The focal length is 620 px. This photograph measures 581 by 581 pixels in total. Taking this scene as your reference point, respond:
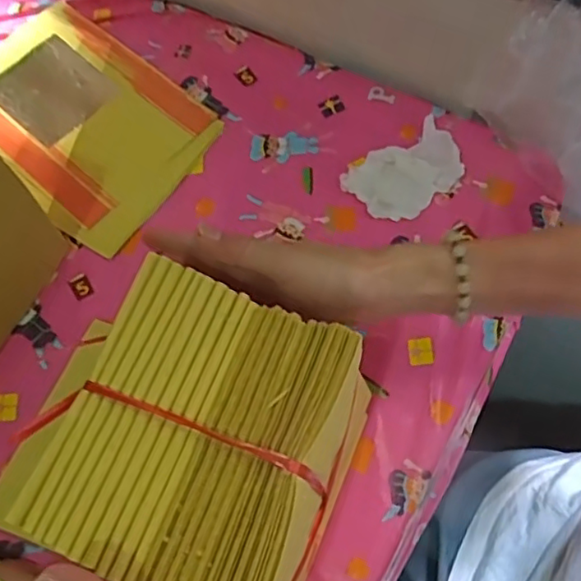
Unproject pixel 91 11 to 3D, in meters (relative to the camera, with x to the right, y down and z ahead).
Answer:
(-0.196, -0.275, 0.645)

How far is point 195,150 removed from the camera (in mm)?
563

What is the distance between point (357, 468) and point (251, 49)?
40.8cm

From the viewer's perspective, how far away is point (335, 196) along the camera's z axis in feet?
1.744

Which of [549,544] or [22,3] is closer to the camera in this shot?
[549,544]

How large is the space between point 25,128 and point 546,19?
45.3 cm

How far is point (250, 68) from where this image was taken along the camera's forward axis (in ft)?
1.974

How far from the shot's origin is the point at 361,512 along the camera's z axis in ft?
1.365

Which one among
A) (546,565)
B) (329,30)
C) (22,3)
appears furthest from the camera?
(22,3)

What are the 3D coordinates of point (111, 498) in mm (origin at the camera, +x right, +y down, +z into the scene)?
(-90, 106, 318)

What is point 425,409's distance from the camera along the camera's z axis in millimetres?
450

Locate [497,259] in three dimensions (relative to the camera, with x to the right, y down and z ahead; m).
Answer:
(0.126, -0.019, 0.373)

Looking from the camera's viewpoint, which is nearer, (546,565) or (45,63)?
(546,565)

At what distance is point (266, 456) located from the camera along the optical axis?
31.6 cm

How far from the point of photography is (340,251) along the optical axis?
0.371 meters

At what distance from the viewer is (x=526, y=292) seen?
0.379 m

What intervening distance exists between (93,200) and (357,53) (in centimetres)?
27.2

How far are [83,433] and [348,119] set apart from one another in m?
0.364

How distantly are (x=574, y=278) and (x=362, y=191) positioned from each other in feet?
0.651

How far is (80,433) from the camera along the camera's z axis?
1.090 ft

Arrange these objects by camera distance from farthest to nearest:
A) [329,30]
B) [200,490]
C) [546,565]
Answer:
[329,30] → [546,565] → [200,490]

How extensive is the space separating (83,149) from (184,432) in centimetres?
34.0

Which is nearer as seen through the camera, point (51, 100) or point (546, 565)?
point (546, 565)
